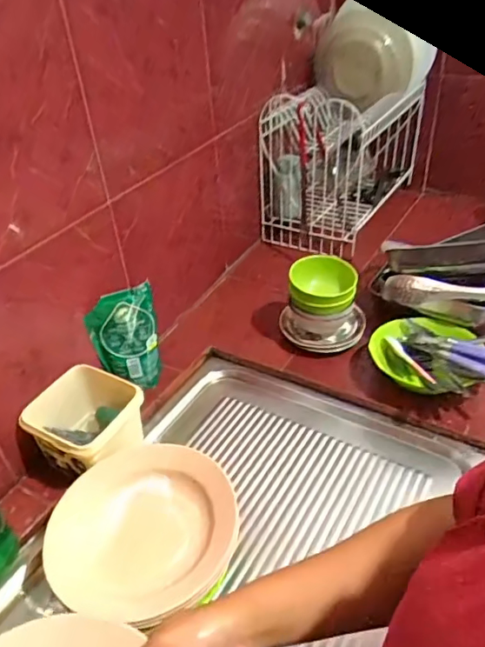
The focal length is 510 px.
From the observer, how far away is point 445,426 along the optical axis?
2.412ft

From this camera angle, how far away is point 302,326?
0.877 meters

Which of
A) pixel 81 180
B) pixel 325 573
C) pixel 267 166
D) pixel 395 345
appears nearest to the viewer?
pixel 325 573

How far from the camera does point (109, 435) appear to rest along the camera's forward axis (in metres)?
0.668

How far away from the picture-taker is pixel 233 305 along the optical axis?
3.450 ft

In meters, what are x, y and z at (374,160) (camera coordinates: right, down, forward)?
(0.331, -0.410, 1.285)

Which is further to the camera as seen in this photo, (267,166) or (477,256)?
(267,166)

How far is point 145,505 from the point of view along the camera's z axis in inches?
24.77

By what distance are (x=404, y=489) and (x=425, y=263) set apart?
346mm

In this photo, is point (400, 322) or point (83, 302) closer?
point (83, 302)

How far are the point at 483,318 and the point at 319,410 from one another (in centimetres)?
30.0

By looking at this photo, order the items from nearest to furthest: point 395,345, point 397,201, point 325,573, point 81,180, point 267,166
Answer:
point 325,573 → point 81,180 → point 395,345 → point 267,166 → point 397,201

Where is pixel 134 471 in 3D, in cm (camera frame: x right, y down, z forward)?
(-13.9, 19.0, 65.6)

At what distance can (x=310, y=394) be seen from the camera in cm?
82.4

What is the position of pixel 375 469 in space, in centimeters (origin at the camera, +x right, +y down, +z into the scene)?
(18.9, 20.7, 72.8)

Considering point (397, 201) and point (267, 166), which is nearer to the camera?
point (267, 166)

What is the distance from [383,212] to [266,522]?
0.798 metres

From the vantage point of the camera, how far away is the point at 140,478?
65.5 cm

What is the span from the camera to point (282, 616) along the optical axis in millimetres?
403

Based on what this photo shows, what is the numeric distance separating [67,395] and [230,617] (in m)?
0.522

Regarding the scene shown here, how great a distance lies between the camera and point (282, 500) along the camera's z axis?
720 millimetres

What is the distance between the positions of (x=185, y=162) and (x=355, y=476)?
638mm

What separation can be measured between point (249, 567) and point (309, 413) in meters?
0.246
